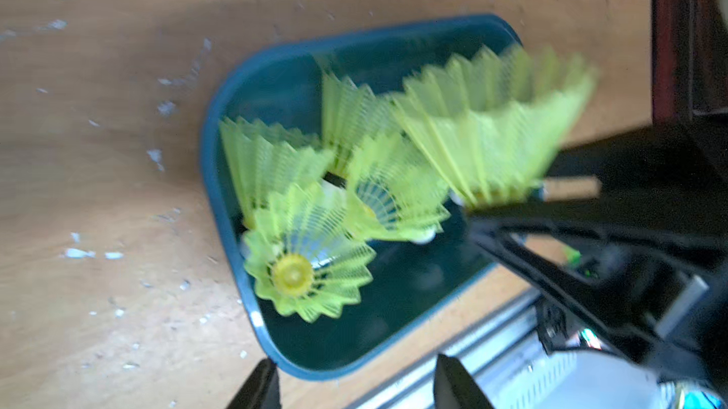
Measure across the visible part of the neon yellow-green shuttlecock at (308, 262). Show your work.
Physical span ~ 7.7 cm
Edges: (271, 196), (339, 315)
Span in the image = sqrt((339 - 271)**2 + (315 - 196)**2) = 137 px
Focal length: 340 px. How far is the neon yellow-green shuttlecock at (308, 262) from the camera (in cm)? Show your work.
Distance from the camera = focal length * physical span / span in the image = 340 * 7.7 / 137 = 19.1 cm
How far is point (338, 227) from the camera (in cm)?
19.9
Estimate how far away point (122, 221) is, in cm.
18.7
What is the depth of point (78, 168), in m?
0.176
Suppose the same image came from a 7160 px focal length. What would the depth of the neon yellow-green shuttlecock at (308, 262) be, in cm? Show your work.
Distance from the camera = focal length * physical span / span in the image = 7160 * 7.7 / 137 = 402.4 cm
